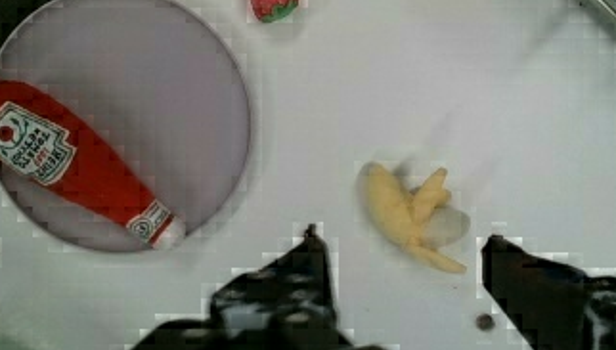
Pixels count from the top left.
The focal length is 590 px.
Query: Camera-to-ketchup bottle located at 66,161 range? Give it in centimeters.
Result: about 50.8 cm
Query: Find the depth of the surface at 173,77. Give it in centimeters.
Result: about 57.4 cm
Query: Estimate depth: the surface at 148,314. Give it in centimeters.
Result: about 57.5 cm
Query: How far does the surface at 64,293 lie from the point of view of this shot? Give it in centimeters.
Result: about 57.2 cm
